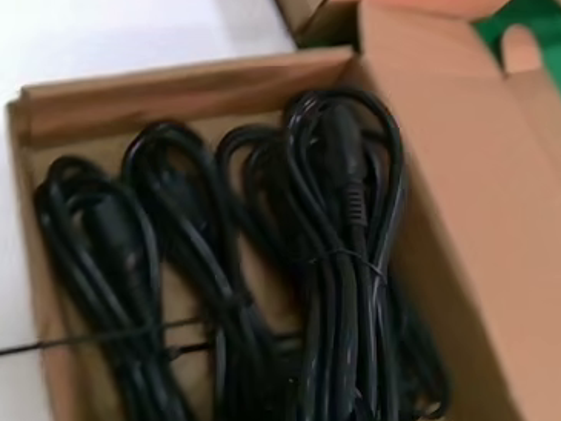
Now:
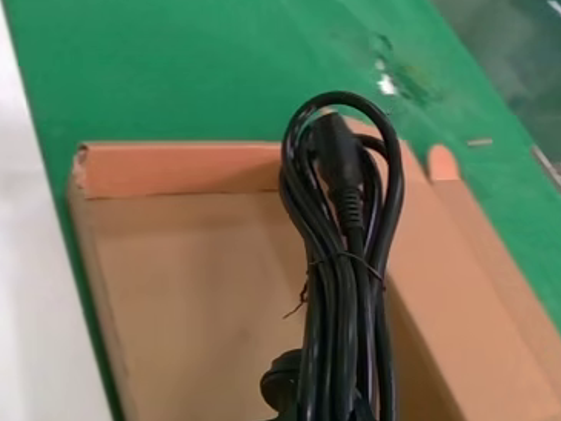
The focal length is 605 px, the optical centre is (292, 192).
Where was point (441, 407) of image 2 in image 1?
out of view
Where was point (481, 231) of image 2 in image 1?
out of view
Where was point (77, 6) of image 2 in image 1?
out of view
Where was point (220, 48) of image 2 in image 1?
out of view
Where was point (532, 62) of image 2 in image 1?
out of view
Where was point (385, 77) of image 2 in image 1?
out of view
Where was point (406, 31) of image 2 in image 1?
out of view
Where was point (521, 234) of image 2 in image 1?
out of view
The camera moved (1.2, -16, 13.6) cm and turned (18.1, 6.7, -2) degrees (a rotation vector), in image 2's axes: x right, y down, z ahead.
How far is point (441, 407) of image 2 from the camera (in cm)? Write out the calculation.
Same point in image 1: out of view, so can't triangulate
Estimated depth ≈ 36.7 cm
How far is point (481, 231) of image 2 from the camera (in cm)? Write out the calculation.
Same point in image 1: out of view, so can't triangulate
Estimated depth ≈ 57.2 cm
